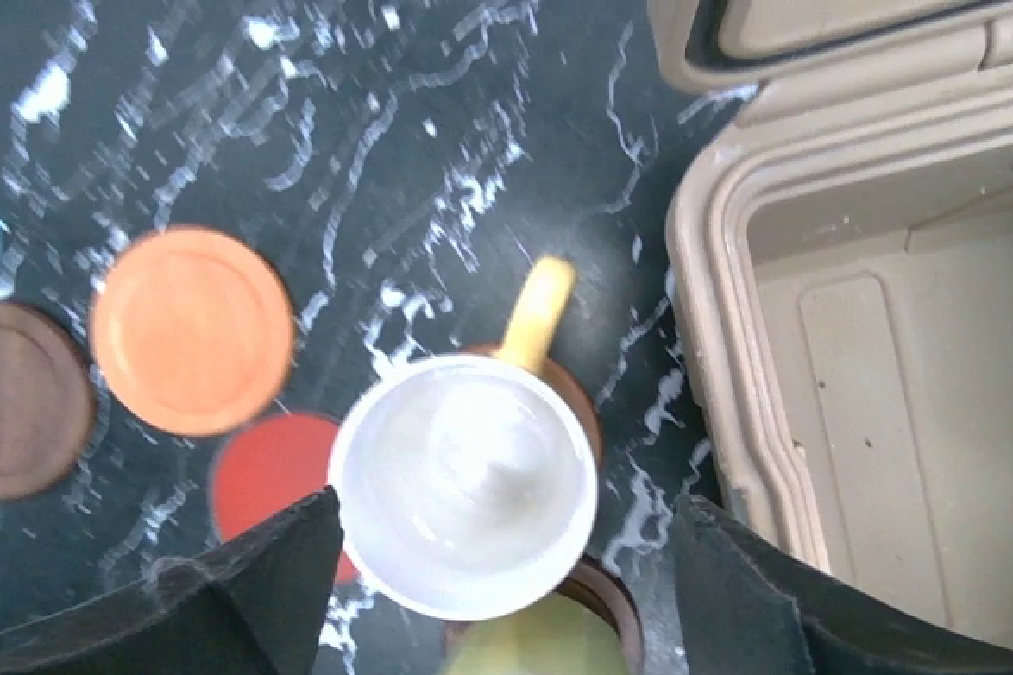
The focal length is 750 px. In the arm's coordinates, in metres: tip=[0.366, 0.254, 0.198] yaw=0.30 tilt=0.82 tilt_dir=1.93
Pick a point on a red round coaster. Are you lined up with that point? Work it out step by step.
Red round coaster: pixel (271, 461)
Spot straight below the gripper: (525, 466)
Offset right in the image ≈ -0.121 m
Offset up in the image ≈ -0.012 m
Image right, in the arm's axes = (cos(yaw), sin(yaw)) = (cos(0.30), sin(0.30)) = (0.955, 0.296)
Image up, in the arm's axes = (-sin(yaw), cos(yaw)) = (-0.296, 0.955)
Move = offset right × image right + offset up × image up = -0.121 × (0.955, 0.296) + (-0.012) × (-0.296, 0.955) = (-0.112, -0.047) m
Target = tip + move = (0.366, 0.254) + (-0.112, -0.047) = (0.254, 0.207) m
Length of the move = √((-0.112)² + (-0.047)²) = 0.121 m
Lined up (within 0.02 m)? 0.121 ≥ 0.02, so no
